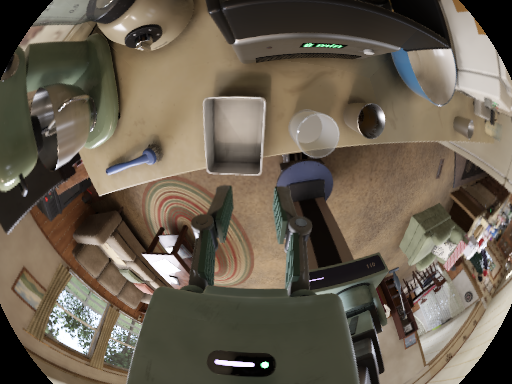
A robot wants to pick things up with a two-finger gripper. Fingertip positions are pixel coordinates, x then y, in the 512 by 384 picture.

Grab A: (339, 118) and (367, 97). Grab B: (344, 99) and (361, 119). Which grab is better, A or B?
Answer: B

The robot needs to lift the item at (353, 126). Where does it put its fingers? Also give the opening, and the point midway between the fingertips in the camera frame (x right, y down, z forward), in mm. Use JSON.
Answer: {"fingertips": [[347, 134], [358, 95]], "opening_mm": 86, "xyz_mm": [192, -153, 270]}

